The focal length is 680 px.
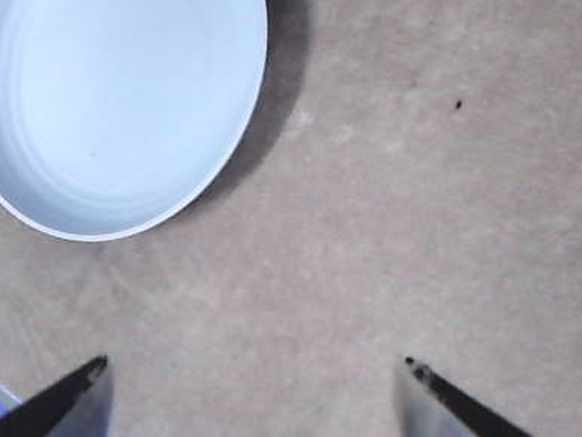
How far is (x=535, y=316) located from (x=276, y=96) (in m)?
0.166

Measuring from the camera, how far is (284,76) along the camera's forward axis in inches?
14.12

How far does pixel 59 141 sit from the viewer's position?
40.1 cm

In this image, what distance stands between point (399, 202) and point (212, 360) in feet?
0.417

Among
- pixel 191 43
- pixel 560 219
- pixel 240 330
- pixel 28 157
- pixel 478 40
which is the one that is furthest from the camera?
pixel 28 157

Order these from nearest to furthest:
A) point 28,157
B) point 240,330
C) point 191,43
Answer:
point 240,330 < point 191,43 < point 28,157

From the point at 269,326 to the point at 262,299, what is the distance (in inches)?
0.56

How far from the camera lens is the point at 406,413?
0.417ft

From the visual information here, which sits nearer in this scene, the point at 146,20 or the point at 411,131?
the point at 411,131

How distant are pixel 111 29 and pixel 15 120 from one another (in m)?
0.080

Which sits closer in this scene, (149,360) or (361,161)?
(361,161)

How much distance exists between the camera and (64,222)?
0.374 metres

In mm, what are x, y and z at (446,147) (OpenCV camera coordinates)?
(73, -33, 324)

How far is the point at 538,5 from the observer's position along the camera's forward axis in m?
0.316

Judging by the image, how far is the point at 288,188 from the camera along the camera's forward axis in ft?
1.152

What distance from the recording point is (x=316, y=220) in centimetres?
34.4

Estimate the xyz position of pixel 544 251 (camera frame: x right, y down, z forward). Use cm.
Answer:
(11.1, 1.4, 30.5)

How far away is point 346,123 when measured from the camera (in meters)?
0.344

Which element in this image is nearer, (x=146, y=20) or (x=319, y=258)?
(x=319, y=258)

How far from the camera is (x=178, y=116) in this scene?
374 mm

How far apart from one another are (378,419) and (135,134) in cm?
20.1

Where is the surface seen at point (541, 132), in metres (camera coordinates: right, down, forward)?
(0.111, -0.038, 0.310)

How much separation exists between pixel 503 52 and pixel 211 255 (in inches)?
6.88
